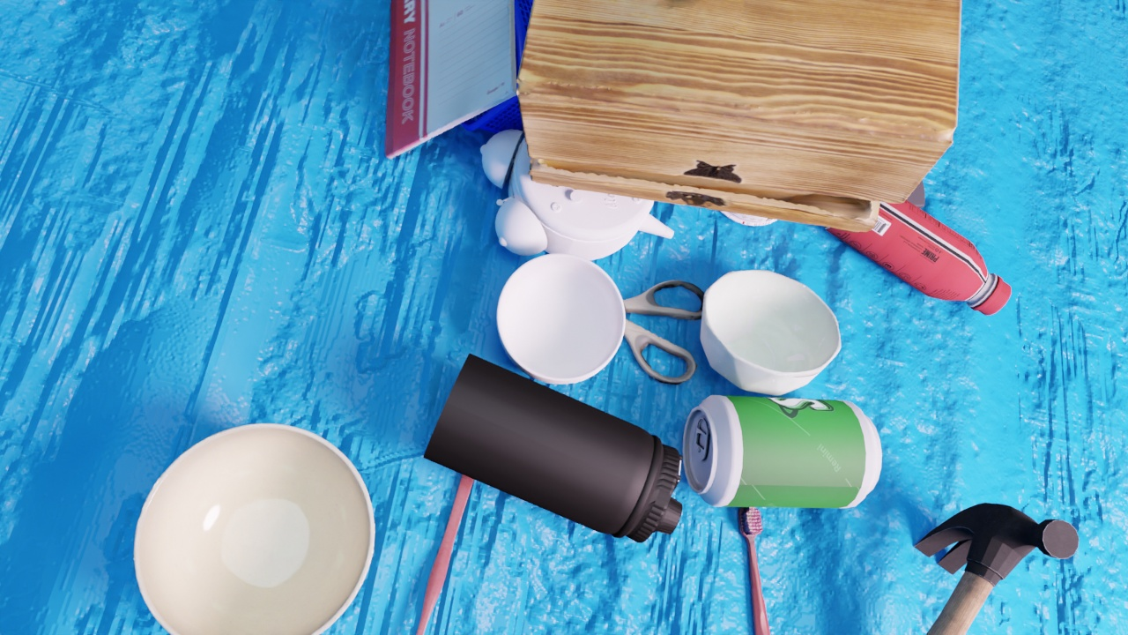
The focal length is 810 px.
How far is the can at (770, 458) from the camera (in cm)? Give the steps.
Opposite edges: (683, 451), (882, 454)
Real size ≈ 16.1 cm
Size in pixels = sqrt((882 - 683)^2 + (454 - 451)^2) = 199 px
Distance from the camera = focal length * real size / size in pixels = 810 * 16.1 / 199 = 65.5 cm
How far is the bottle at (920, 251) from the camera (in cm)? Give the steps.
Opposite edges: (828, 228), (1011, 294)
Real size ≈ 18.1 cm
Size in pixels = sqrt((1011 - 828)^2 + (294 - 228)^2) = 195 px
Distance from the camera = focal length * real size / size in pixels = 810 * 18.1 / 195 = 75.2 cm
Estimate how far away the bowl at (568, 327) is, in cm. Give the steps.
Opposite edges: (560, 253), (560, 385)
Real size ≈ 10.8 cm
Size in pixels = 385 - 253 = 132 px
Distance from the camera = focal length * real size / size in pixels = 810 * 10.8 / 132 = 66.3 cm
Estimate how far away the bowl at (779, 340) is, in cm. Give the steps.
Opposite edges: (700, 333), (840, 333)
Real size ≈ 11.9 cm
Size in pixels = 840 - 700 = 140 px
Distance from the camera = focal length * real size / size in pixels = 810 * 11.9 / 140 = 68.8 cm
